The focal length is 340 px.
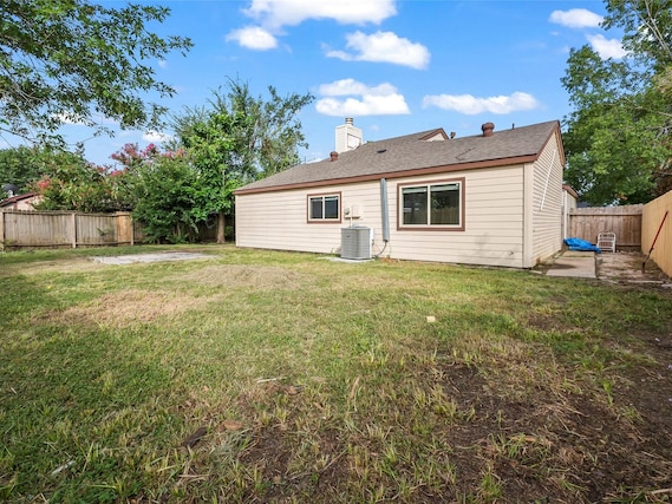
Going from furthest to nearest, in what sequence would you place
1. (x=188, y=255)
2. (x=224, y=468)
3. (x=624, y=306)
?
(x=188, y=255)
(x=624, y=306)
(x=224, y=468)

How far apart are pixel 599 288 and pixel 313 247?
778 centimetres

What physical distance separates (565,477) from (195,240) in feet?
56.7

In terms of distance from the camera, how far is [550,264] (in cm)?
806

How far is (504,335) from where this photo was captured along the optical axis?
10.6 feet

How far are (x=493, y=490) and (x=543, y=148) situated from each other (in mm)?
7971

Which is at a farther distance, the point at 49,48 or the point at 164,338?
the point at 49,48

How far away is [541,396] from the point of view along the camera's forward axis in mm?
2145

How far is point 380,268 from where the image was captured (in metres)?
7.62

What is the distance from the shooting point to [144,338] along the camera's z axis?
319 cm

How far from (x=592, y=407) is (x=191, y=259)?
29.9 feet

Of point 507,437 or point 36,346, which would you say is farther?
point 36,346

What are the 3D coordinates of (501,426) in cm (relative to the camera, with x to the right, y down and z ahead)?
(90, 95, 185)

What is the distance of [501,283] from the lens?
18.8 feet

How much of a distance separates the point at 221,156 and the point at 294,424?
15.4 m

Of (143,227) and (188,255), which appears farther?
(143,227)

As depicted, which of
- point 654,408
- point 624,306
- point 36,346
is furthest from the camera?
point 624,306

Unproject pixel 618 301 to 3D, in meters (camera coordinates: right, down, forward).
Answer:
(3.77, 0.66, 4.50)

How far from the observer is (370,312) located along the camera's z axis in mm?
4036

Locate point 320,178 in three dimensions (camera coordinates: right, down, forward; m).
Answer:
(-0.49, -2.41, 11.14)

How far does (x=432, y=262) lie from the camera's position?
857cm

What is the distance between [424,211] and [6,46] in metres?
9.28

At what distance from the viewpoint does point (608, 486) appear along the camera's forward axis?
4.63 feet
